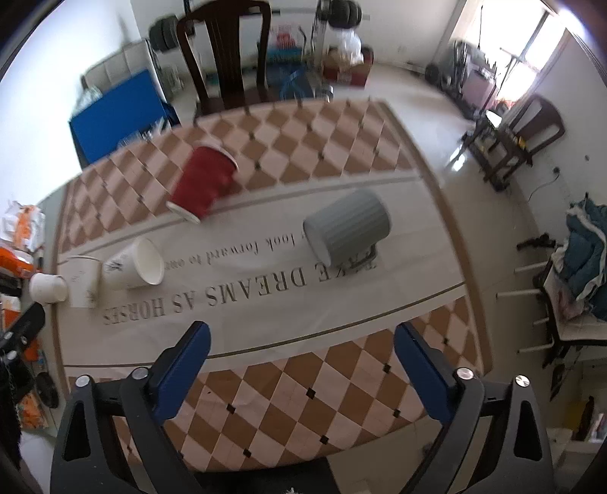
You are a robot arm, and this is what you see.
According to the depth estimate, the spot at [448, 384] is 0.064 m from the camera.
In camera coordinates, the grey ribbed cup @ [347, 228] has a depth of 0.298 m.
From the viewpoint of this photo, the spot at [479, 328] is 0.345 m away.
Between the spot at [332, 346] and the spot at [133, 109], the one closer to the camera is the spot at [332, 346].
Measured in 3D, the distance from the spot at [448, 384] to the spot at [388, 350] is 0.295 m.
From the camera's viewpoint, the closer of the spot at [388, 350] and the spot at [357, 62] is the spot at [388, 350].
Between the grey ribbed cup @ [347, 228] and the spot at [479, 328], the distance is 0.342 m.
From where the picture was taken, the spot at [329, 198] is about 0.397 m away.
